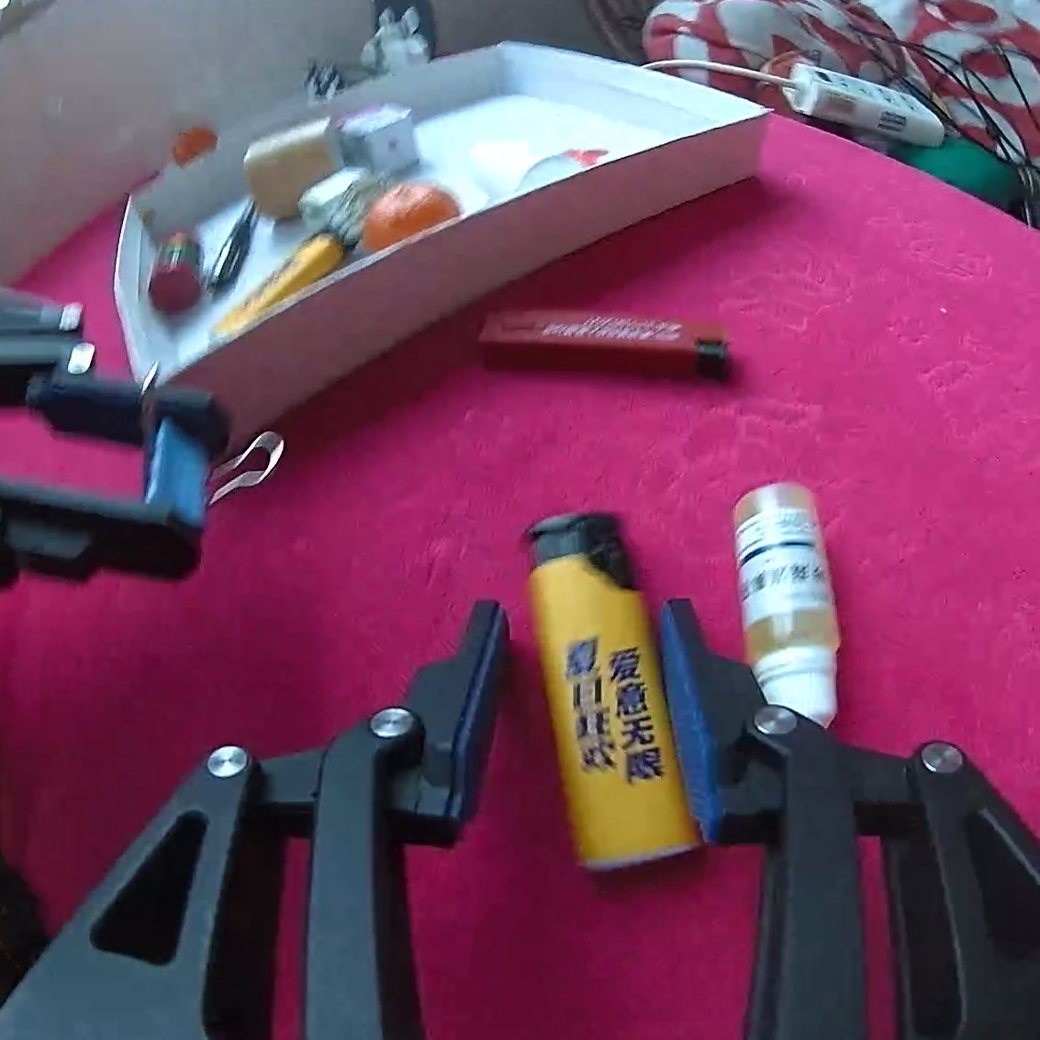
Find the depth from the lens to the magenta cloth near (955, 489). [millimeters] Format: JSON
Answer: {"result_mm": 131}
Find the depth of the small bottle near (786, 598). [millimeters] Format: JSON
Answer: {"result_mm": 96}
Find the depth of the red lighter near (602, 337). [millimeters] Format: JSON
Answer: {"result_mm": 150}
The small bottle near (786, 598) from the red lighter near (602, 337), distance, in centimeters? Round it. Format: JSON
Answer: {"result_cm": 9}
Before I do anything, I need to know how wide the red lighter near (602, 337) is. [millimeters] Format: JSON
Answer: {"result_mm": 16}
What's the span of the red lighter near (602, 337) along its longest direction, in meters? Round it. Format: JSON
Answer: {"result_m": 0.07}
